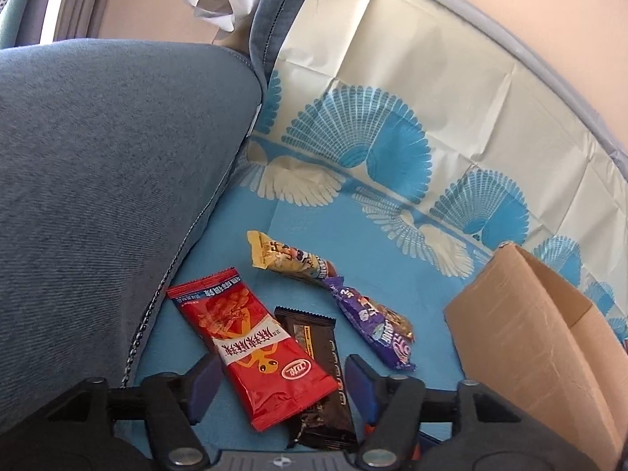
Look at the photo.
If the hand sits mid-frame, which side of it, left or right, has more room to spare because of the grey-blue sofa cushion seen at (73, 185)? right
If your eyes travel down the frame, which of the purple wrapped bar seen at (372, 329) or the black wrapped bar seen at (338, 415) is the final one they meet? the black wrapped bar
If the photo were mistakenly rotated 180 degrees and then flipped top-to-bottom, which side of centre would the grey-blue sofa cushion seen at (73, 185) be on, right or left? right
